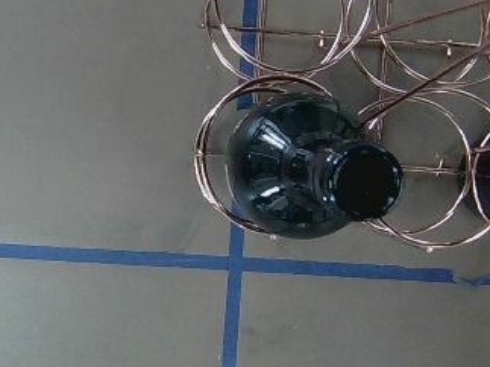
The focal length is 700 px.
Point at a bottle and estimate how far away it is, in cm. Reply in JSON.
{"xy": [323, 159], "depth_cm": 24.9}
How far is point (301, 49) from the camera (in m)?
0.486
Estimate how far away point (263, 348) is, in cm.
49.3
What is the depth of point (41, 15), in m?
0.487
